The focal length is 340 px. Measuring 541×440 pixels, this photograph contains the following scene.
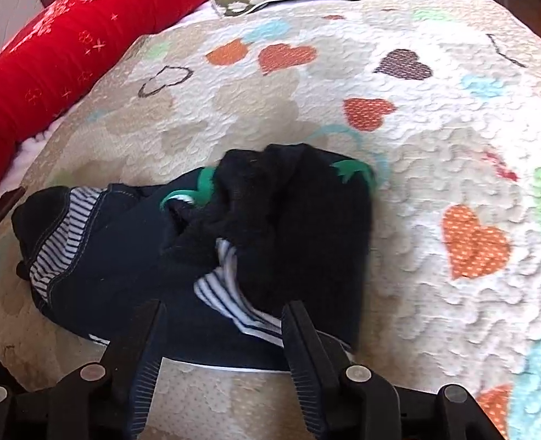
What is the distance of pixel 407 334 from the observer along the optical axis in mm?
176

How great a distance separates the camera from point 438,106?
29.4 cm

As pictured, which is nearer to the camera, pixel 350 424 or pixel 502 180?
pixel 350 424

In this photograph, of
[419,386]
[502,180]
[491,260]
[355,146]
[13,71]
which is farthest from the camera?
[13,71]

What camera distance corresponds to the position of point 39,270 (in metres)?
0.241

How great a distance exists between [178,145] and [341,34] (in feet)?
0.978

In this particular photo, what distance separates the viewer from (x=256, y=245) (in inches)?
7.46

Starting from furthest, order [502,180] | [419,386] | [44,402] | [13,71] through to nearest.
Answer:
[13,71] > [502,180] > [419,386] > [44,402]

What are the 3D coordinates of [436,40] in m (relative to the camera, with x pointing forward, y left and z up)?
(0.380, -0.239, 0.244)

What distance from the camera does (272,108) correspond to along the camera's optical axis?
1.166 feet

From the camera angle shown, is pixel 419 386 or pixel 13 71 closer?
pixel 419 386

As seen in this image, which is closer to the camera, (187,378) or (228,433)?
(228,433)

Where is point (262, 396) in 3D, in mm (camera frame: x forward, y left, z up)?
(177, 2, -102)

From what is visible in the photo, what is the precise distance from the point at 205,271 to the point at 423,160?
193 mm

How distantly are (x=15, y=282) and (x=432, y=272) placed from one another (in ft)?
1.249

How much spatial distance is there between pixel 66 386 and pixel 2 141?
1.998 ft

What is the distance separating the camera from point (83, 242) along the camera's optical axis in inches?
9.96

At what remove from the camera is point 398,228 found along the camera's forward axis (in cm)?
22.1

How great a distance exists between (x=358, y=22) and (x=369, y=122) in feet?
0.897

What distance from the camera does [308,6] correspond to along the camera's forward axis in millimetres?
580

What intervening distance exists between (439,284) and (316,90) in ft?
0.837

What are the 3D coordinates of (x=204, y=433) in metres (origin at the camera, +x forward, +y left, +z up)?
(0.172, 0.036, -0.130)

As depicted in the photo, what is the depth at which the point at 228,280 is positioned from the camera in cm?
17.8
